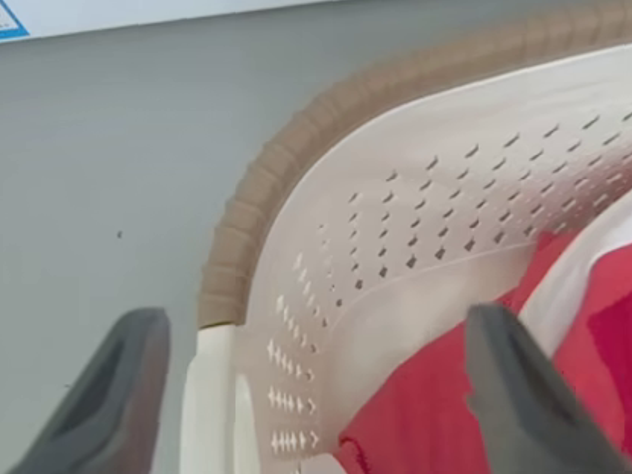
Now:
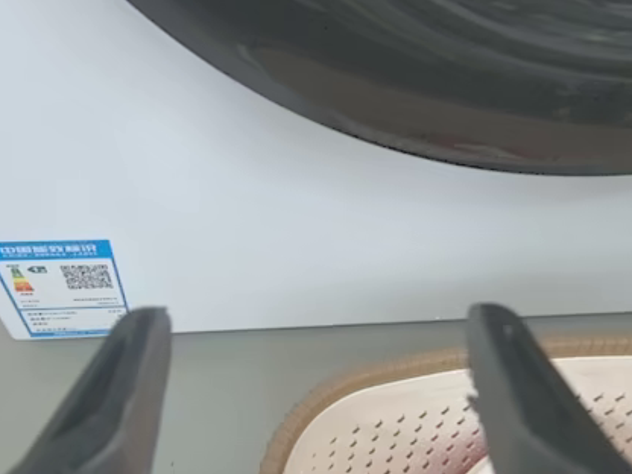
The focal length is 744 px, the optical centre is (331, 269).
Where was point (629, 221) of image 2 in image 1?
out of view
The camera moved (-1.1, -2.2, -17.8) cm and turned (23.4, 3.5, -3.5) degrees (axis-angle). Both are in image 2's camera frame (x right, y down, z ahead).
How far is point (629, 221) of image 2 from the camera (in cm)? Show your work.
Same point in image 1: out of view, so can't triangulate
Estimated depth: about 43.6 cm
